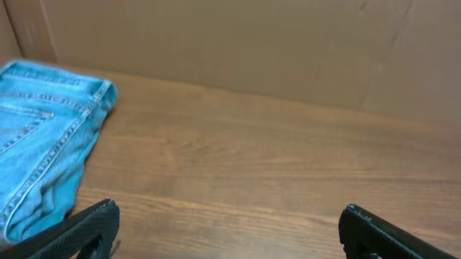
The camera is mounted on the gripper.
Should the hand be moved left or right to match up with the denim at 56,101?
left
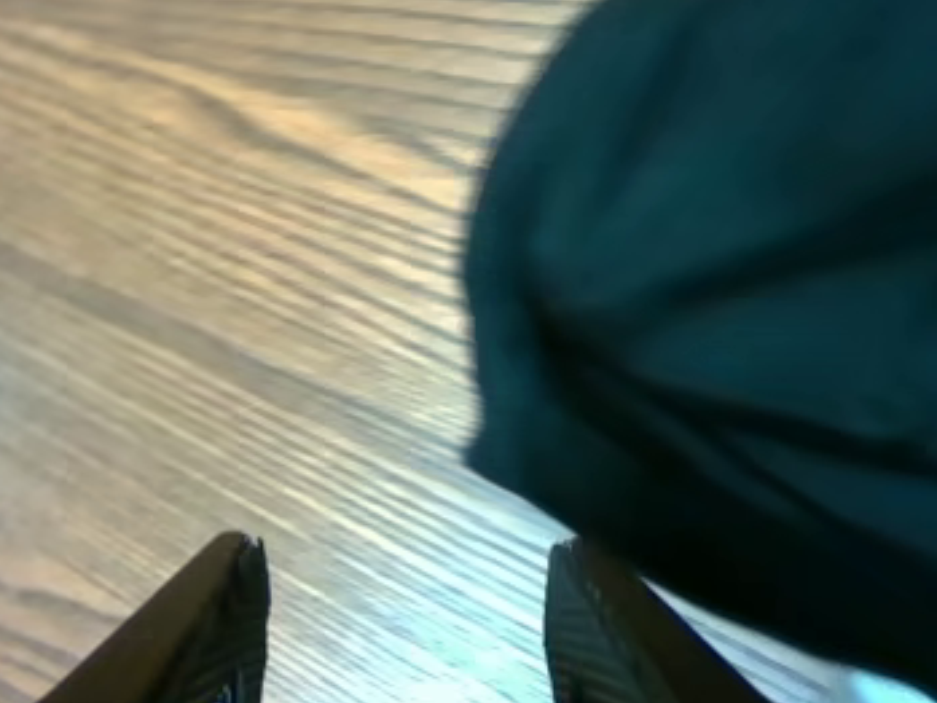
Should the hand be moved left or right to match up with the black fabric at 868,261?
right
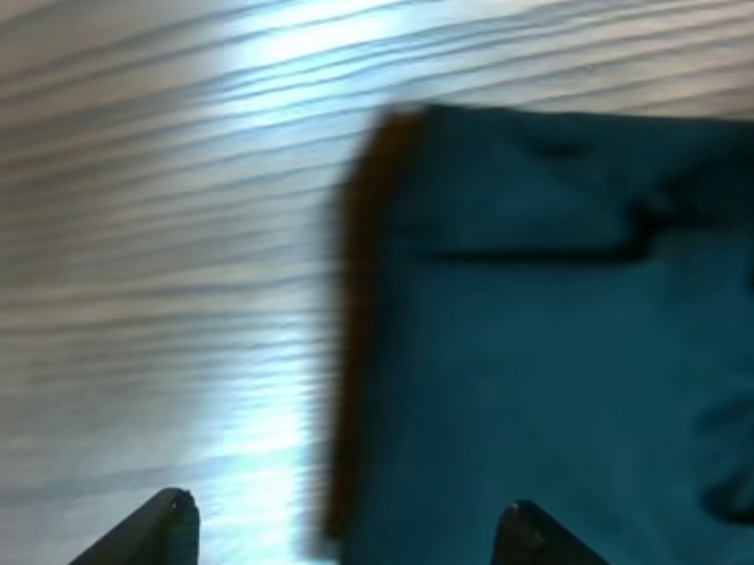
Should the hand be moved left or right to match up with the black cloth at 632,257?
right
